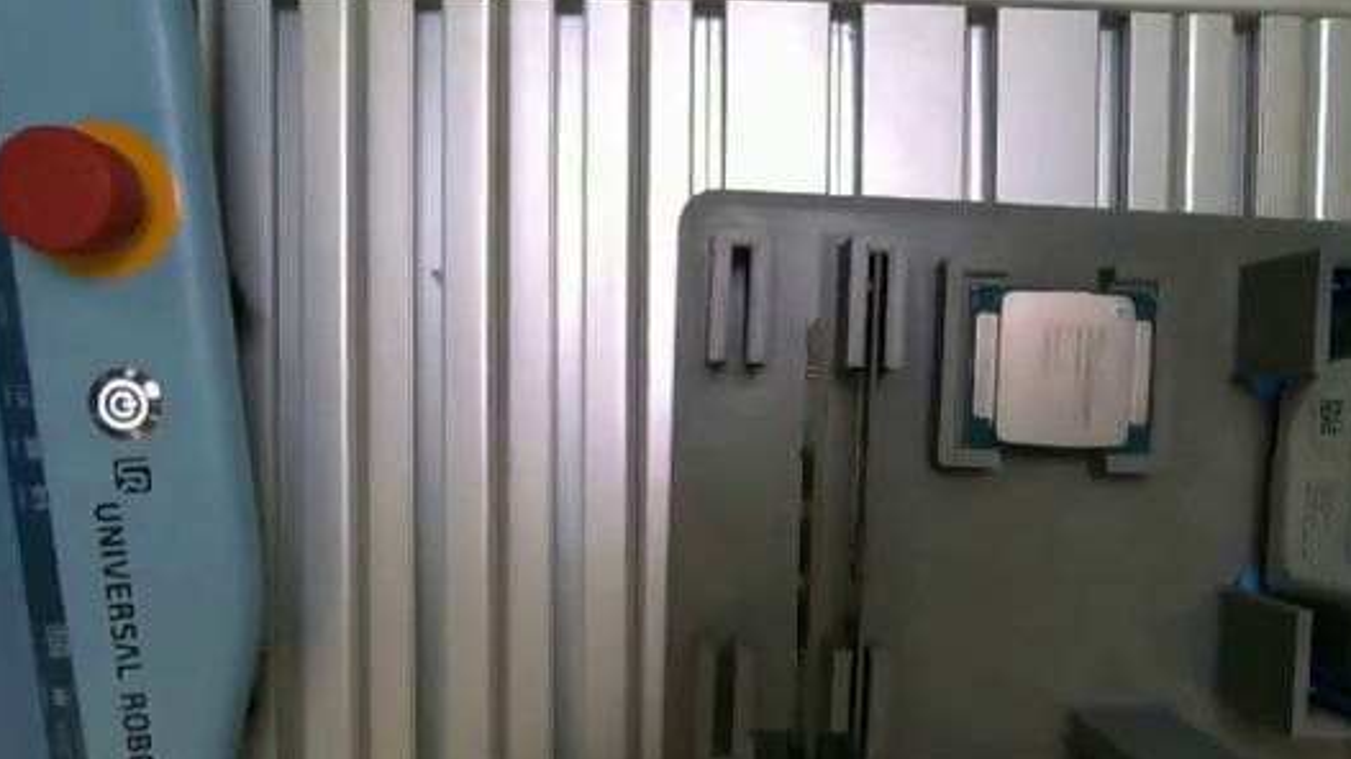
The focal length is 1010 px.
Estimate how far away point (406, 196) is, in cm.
28.8
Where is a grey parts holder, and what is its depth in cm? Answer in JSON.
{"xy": [1024, 593], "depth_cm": 29.1}
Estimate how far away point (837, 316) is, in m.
0.282
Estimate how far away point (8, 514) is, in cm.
25.3
